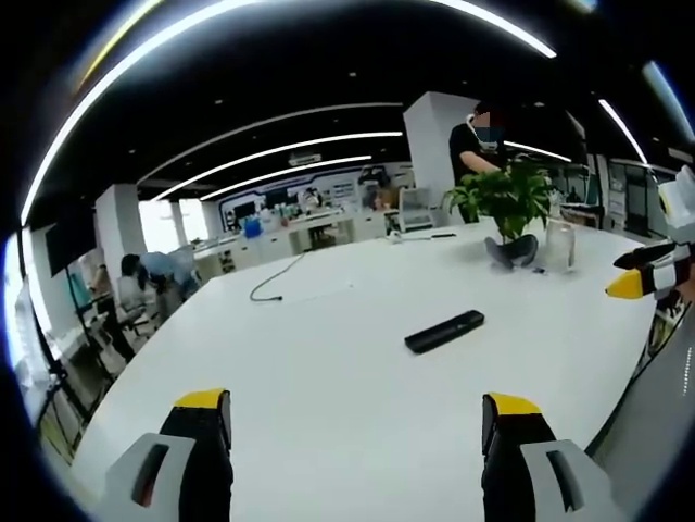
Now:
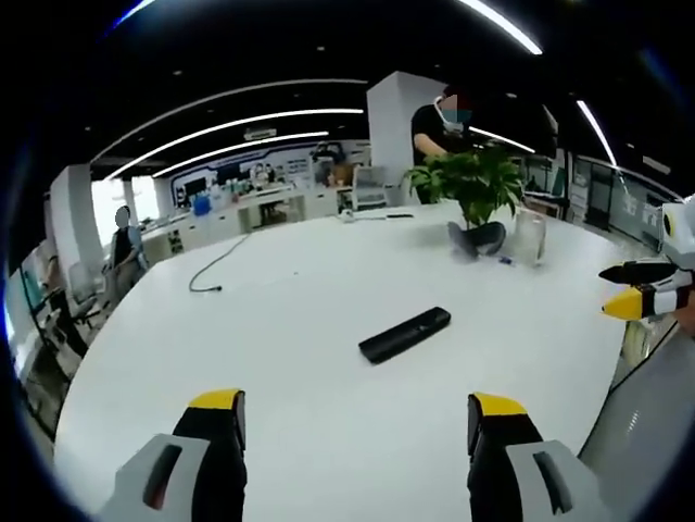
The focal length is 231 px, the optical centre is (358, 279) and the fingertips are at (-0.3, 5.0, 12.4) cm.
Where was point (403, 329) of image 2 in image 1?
[443, 327]
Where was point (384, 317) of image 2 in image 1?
[428, 319]
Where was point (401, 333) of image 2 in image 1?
[441, 330]
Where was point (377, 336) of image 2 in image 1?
[420, 332]
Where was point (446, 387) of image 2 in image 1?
[475, 382]
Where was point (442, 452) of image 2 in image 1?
[468, 445]
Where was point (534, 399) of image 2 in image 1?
[555, 391]
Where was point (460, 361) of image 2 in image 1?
[492, 354]
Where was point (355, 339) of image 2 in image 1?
[402, 336]
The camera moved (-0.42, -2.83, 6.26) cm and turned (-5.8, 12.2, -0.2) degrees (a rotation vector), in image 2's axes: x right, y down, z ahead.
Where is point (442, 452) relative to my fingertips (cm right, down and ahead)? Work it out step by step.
Same point in image 1: (468, 445)
Lens distortion: too large to triangulate
Depth by eye ≈ 16.4 cm
Right of the camera ≈ 8.0 cm
Down from the camera ≈ 16.7 cm
Offset = (right, down, depth) - fingertips = (8.0, 16.7, 16.4) - (-0.3, 5.0, 12.4) = (8.3, 11.7, 4.0) cm
Between the fingers? no
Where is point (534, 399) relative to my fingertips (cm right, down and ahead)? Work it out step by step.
Same point in image 1: (555, 391)
Lens distortion: too large to triangulate
Depth by eye ≈ 18.7 cm
Right of the camera ≈ 21.2 cm
Down from the camera ≈ 14.4 cm
Offset = (right, down, depth) - fingertips = (21.2, 14.4, 18.7) - (-0.3, 5.0, 12.4) = (21.5, 9.4, 6.3) cm
Between the fingers? no
